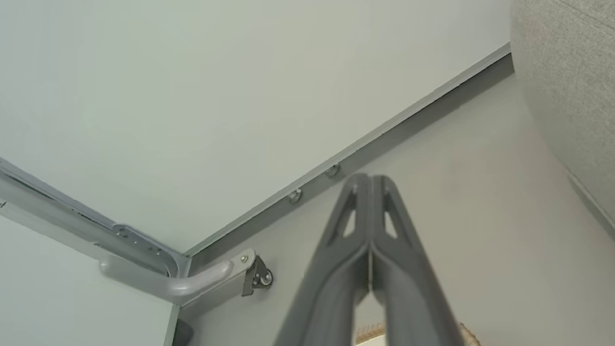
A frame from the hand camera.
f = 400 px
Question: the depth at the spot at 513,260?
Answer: 51 cm.

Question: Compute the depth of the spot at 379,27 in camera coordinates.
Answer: 63 cm.

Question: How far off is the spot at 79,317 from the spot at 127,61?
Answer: 43 cm.

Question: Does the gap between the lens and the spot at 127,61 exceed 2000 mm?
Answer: No.

